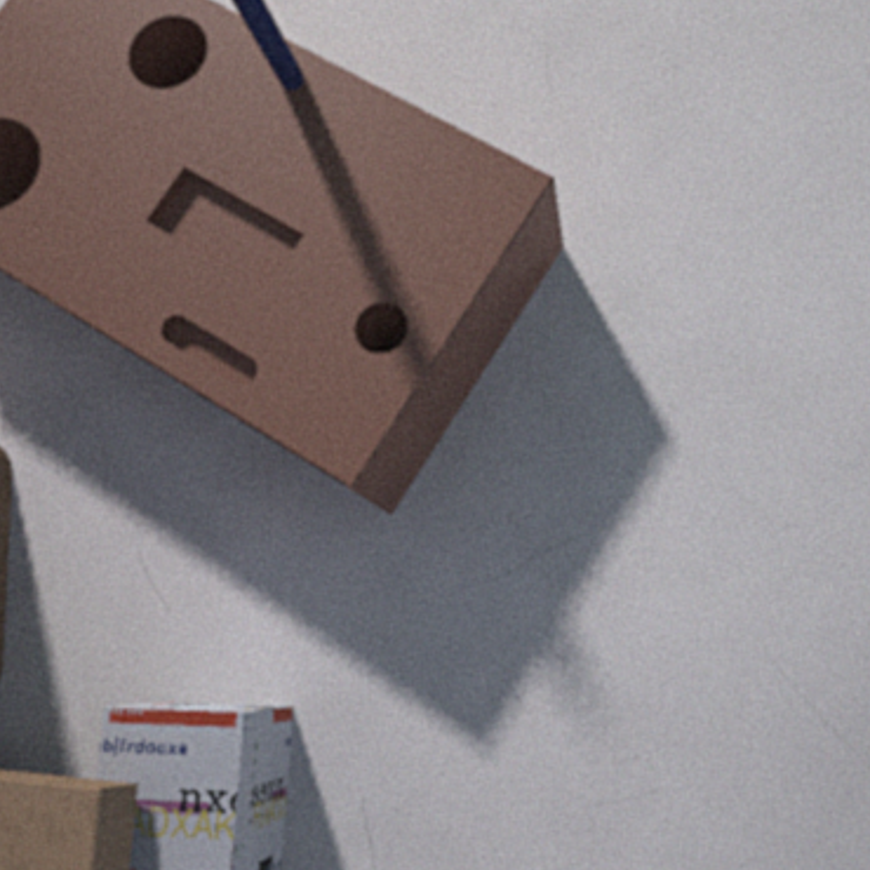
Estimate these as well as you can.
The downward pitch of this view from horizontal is 73°.
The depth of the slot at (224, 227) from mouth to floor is 4 millimeters.
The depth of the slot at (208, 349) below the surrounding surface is 4 millimeters.
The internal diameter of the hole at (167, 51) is 21 millimeters.
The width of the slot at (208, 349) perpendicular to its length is 7 millimeters.
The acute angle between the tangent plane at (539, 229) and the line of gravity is 0°.
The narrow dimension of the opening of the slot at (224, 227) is 16 millimeters.
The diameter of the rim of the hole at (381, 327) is 12 millimeters.
